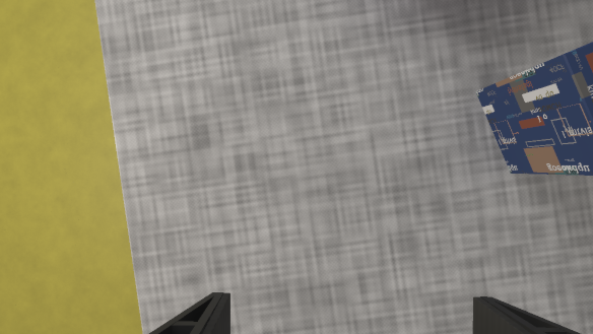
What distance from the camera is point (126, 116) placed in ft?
0.952

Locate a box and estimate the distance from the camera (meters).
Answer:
(555, 114), 0.217 meters

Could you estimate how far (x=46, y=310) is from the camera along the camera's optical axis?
3.666 feet

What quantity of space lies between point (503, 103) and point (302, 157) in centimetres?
15.4

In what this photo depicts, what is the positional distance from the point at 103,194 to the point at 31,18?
620 millimetres

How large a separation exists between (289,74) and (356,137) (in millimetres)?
76

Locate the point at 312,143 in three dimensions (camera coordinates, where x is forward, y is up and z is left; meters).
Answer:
(0.290, 0.019, -0.013)

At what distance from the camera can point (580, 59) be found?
0.194 m

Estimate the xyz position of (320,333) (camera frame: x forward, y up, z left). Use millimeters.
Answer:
(289, -138, -20)

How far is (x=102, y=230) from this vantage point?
1.117 metres

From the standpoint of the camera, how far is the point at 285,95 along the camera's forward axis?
0.290 meters

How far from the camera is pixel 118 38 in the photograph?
0.290m

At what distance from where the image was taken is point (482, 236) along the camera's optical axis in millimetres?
289

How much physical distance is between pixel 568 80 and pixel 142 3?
1.009ft

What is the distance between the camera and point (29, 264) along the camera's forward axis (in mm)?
1118
